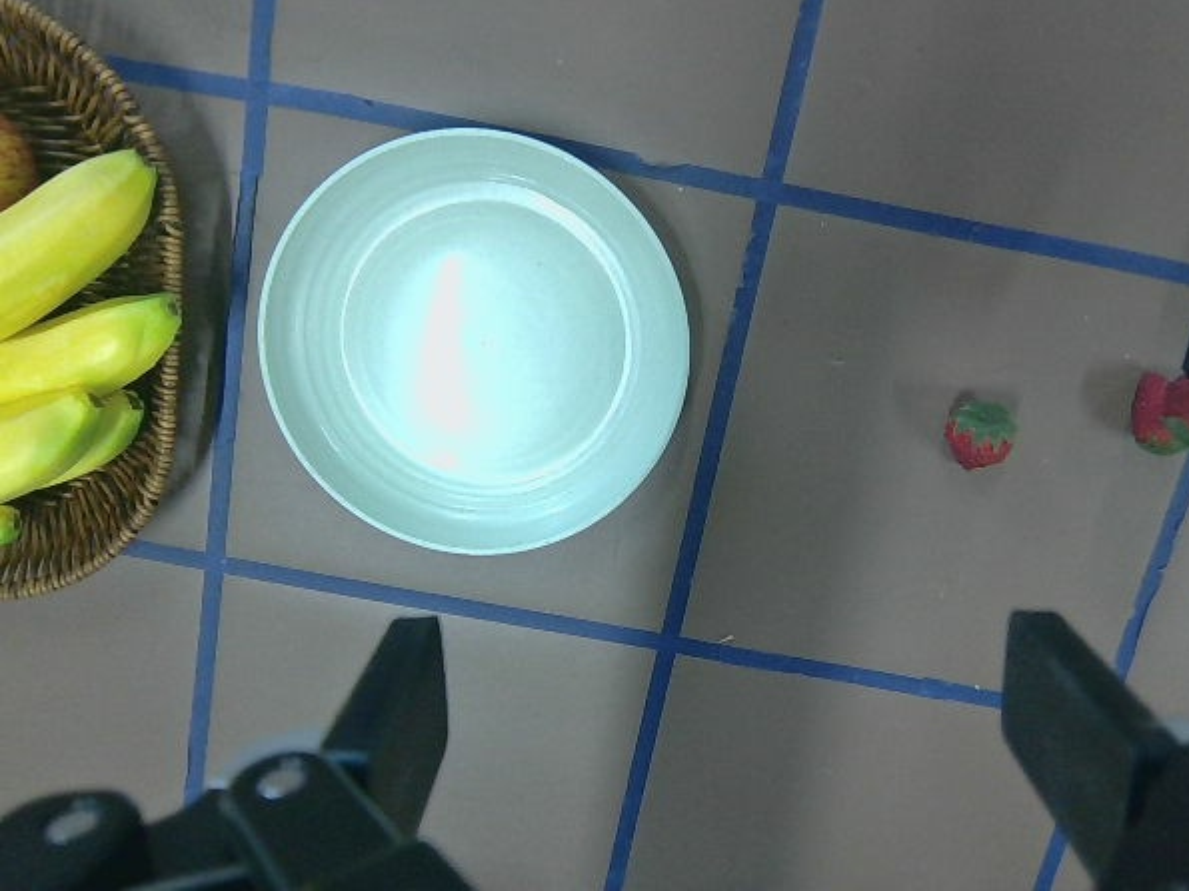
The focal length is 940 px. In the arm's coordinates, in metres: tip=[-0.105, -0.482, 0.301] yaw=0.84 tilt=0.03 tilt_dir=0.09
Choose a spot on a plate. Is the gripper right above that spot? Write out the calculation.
Plate: pixel (472, 320)
Where the gripper would land: (682, 358)
Gap right in the picture: about -0.098 m
Gap up in the picture: about 0.017 m
Picture right, in the arm's axes = (cos(yaw), sin(yaw)) = (cos(0.84), sin(0.84)) = (0.667, 0.745)
Picture up, in the arm's axes = (-sin(yaw), cos(yaw)) = (-0.745, 0.667)
Move = gap right * picture right + gap up * picture up = -0.098 * (0.667, 0.745) + 0.017 * (-0.745, 0.667) = (-0.078, -0.062) m
Goal = tip + move = (-0.105, -0.482) + (-0.078, -0.062) = (-0.183, -0.544) m
Distance to move = sqrt((-0.078)^2 + (-0.062)^2) = 0.100 m
Lined up (within 0.02 m)? 0.100 >= 0.02, so no
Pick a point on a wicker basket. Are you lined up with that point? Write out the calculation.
Wicker basket: pixel (72, 106)
Where the gripper would land: (682, 358)
Gap right in the picture: about -0.268 m
Gap up in the picture: about 0.117 m
Picture right, in the arm's axes = (cos(yaw), sin(yaw)) = (cos(0.84), sin(0.84)) = (0.667, 0.745)
Picture up, in the arm's axes = (-sin(yaw), cos(yaw)) = (-0.745, 0.667)
Move = gap right * picture right + gap up * picture up = -0.268 * (0.667, 0.745) + 0.117 * (-0.745, 0.667) = (-0.266, -0.122) m
Goal = tip + move = (-0.105, -0.482) + (-0.266, -0.122) = (-0.371, -0.604) m
Distance to move = sqrt((-0.266)^2 + (-0.122)^2) = 0.293 m
Lined up (within 0.02 m)? 0.293 >= 0.02, so no
